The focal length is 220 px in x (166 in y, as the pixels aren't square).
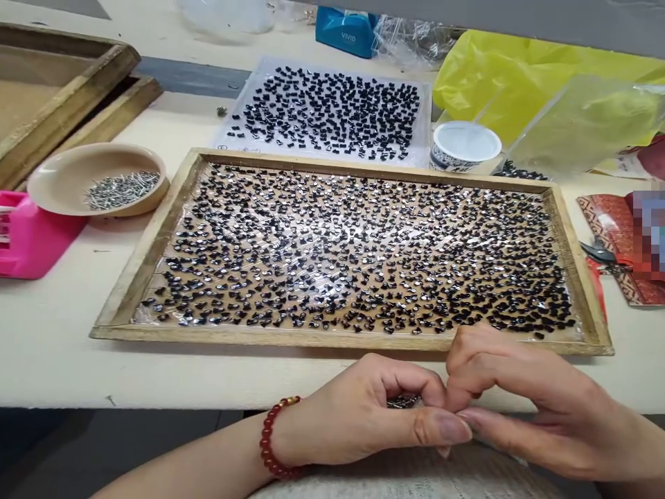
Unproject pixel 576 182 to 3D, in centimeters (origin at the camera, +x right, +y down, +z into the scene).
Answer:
(38.4, -14.0, 29.1)

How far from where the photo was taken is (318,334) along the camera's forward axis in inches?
7.97

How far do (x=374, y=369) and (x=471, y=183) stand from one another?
11.85 inches

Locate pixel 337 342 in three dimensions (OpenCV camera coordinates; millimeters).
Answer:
(7, 110, 199)

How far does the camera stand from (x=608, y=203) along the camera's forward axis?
0.25m

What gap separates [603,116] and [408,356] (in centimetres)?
39.3

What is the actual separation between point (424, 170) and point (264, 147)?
221 mm

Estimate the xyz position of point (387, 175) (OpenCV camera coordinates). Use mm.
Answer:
(74, -127, 274)

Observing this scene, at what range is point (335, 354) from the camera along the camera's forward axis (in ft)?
0.66

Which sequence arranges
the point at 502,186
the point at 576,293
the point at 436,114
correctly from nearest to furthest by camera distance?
1. the point at 576,293
2. the point at 502,186
3. the point at 436,114

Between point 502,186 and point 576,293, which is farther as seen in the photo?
point 502,186

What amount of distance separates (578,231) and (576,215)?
33 millimetres

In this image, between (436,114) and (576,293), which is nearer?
(576,293)

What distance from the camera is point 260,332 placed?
0.678 feet

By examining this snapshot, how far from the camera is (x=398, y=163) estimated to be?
295mm

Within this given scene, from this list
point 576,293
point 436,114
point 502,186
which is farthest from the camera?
point 436,114

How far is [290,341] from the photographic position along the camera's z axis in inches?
7.90

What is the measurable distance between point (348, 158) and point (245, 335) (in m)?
0.30

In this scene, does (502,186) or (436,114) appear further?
(436,114)

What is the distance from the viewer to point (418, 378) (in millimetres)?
144

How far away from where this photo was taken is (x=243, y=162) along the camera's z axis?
0.941ft

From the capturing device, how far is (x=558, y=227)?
0.803 ft

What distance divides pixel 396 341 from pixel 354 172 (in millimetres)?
257
